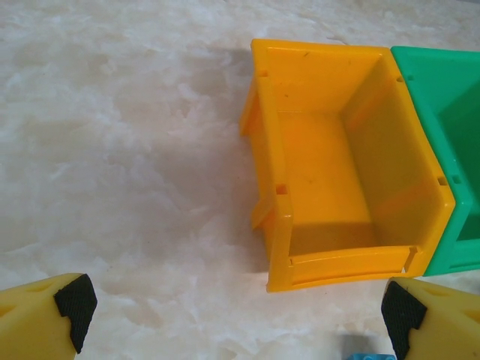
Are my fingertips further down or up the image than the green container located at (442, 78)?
In the image, the fingertips appear further down.

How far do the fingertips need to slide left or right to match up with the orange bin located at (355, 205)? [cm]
Best guess: 10.6 cm to the right.

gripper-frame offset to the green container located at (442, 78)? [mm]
Shift 189 mm to the right, 40 mm up and 216 mm forward.

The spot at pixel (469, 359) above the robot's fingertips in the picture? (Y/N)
N.

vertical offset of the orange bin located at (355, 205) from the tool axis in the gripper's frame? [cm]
For the arm to point straight at the orange bin located at (355, 205), its up/down shift in the gripper's frame is 6.2 cm down.

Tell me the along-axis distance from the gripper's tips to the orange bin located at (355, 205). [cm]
About 15.9 cm, forward only.

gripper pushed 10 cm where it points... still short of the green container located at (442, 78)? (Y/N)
Y

